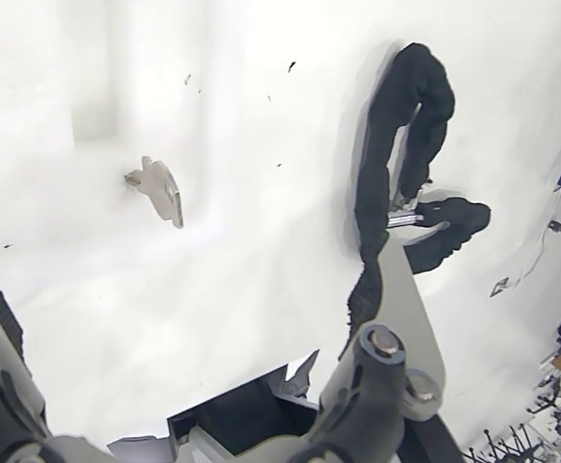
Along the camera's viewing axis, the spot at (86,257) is 200 millimeters out.
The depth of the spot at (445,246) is 414 millimeters.
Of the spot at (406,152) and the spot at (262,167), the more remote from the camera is the spot at (406,152).
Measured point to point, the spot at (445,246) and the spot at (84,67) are 365 millimeters apart.
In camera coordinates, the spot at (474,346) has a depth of 2950 millimeters.
